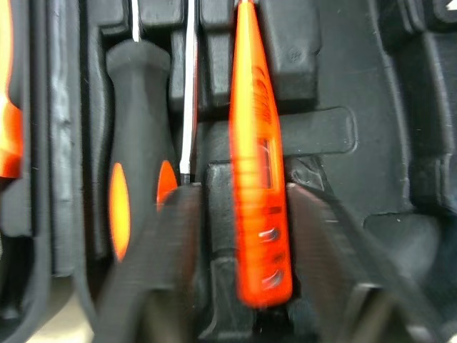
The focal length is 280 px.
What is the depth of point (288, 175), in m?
0.09
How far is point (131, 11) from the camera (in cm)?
10.5
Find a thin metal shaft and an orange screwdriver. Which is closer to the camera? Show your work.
Thin metal shaft: at (189, 124), depth ≈ 10.7 cm
Orange screwdriver: at (264, 282), depth ≈ 8.2 cm
Depths: 8.2 < 10.7
Closer to the camera: orange screwdriver
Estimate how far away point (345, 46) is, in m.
0.12
